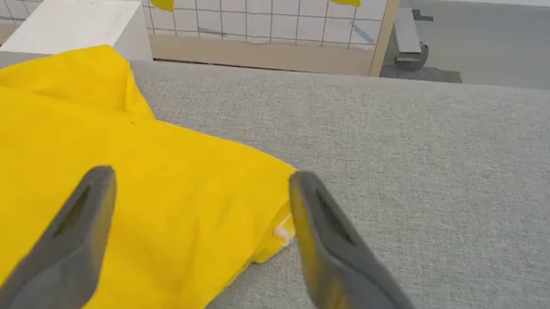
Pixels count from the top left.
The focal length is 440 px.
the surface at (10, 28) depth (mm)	896
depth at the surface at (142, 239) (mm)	197
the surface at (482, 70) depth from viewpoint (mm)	930
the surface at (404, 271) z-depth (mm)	230
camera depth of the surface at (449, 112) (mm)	322
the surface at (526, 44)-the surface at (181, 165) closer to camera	surface at (181, 165)
